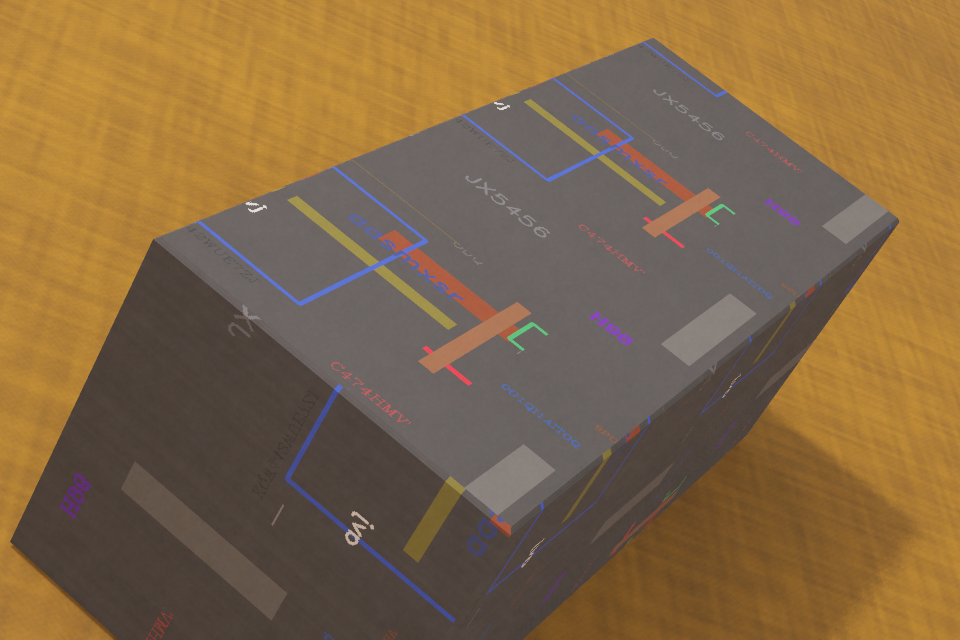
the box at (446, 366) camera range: 12.8 inches
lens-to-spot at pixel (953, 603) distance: 19.2 inches
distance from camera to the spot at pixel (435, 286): 13.6 inches
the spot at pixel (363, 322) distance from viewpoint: 12.8 inches
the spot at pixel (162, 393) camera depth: 12.8 inches
